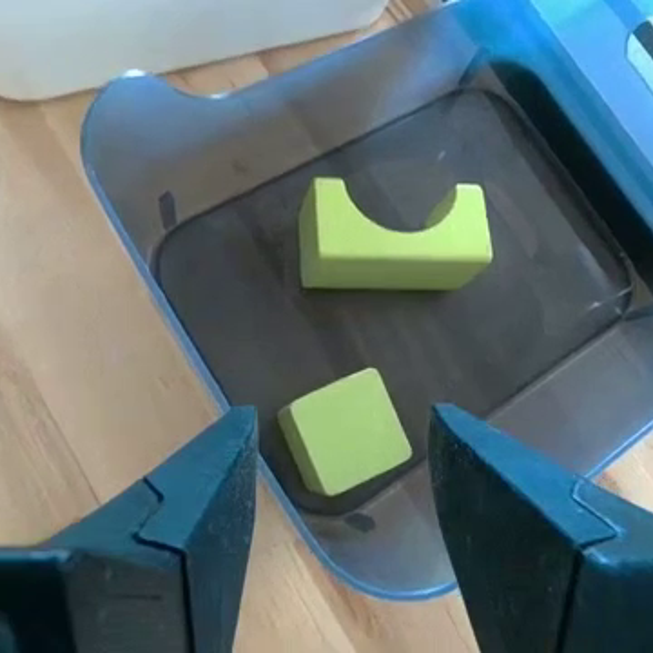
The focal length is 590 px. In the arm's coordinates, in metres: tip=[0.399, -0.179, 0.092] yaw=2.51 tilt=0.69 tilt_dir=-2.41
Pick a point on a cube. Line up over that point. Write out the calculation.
Cube: at (343, 432)
Spot straight below the gripper: (279, 471)
Offset right in the image ≈ 0.015 m
Offset up in the image ≈ 0.010 m
Image right, in the arm's axes = (cos(yaw), sin(yaw)) = (cos(2.51), sin(2.51)) = (-0.807, 0.590)
Image up, in the arm's axes = (-sin(yaw), cos(yaw)) = (-0.590, -0.807)
Move = offset right × image right + offset up × image up = 0.015 × (-0.807, 0.590) + 0.010 × (-0.590, -0.807) = (-0.018, 0.001) m
Goal = tip + move = (0.399, -0.179) + (-0.018, 0.001) = (0.381, -0.178) m
Distance to move = √((-0.018)² + 0.001²) = 0.018 m
Lined up before moving (within 0.02 m)? 0.018 < 0.02, so yes
